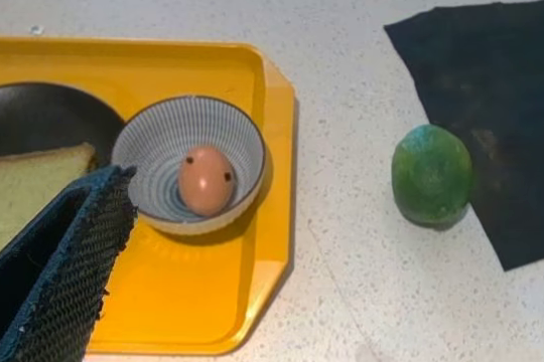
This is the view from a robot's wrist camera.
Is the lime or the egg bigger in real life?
the lime
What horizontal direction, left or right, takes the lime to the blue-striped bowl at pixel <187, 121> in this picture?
left
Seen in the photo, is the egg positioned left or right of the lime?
left
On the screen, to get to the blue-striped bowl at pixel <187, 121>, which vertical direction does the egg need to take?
up
